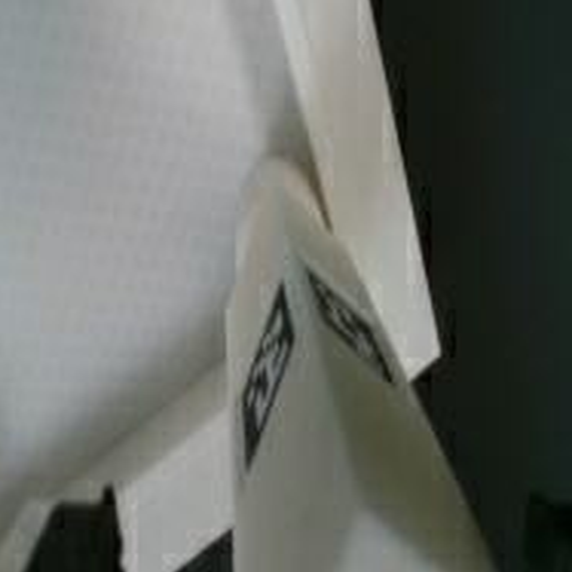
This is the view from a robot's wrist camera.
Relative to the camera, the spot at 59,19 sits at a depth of 17.3cm.
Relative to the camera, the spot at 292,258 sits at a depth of 11.7cm.
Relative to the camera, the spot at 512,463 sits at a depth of 23.6cm.
